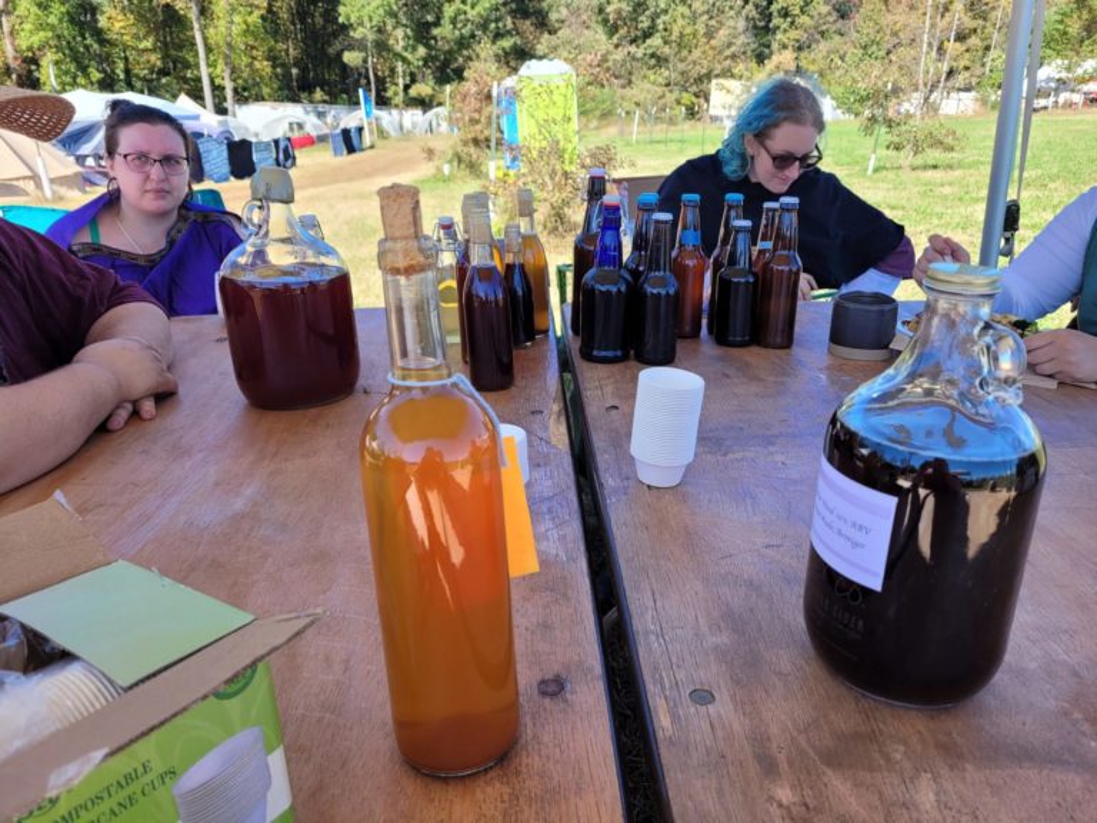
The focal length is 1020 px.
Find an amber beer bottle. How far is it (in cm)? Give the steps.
Position in the image: (436, 529)
Endpoints: (402, 186), (462, 773)
Span in the image = sqrt((462 - 402)^2 + (773 - 186)^2) = 590 px
Real span: about 32.7 cm
Depth = focal length * real span / span in the image = 1020 * 32.7 / 590 = 56.5 cm
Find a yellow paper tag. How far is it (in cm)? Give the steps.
Position in the image: (517, 516)
Endpoints: (507, 437), (523, 573)
Span in the image = sqrt((523 - 507)^2 + (573 - 437)^2) = 137 px
Real span: about 8.6 cm
Depth = focal length * real span / span in the image = 1020 * 8.6 / 137 = 64.0 cm
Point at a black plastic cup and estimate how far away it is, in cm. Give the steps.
Position in the image: (863, 325)
Endpoints: (846, 357), (880, 293)
Span in the image = sqrt((880 - 846)^2 + (357 - 293)^2) = 72 px
Real span: about 9.1 cm
Depth = focal length * real span / span in the image = 1020 * 9.1 / 72 = 128.9 cm
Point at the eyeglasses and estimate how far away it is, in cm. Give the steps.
Position in the image: (149, 162)
Endpoints: (120, 156), (189, 166)
Span in the image = sqrt((189 - 120)^2 + (166 - 156)^2) = 70 px
Real span: about 12.9 cm
Depth = focal length * real span / span in the image = 1020 * 12.9 / 70 = 188.0 cm
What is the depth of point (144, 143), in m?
1.871
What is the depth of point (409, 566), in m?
0.567
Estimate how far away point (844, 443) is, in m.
0.636
